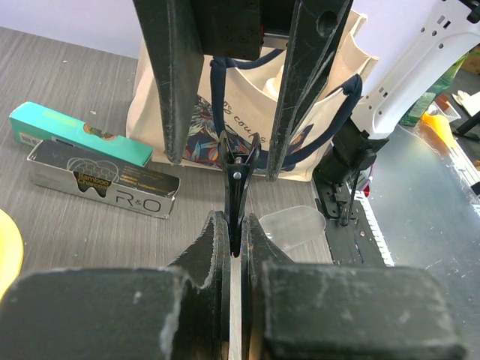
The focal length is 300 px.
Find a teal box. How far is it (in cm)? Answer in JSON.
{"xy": [35, 123], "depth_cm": 39.1}
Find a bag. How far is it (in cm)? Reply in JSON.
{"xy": [250, 95], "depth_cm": 31.0}
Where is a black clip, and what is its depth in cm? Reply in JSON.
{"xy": [237, 165], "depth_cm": 16.0}
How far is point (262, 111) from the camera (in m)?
0.321
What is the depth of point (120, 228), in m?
0.398
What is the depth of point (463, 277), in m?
0.569
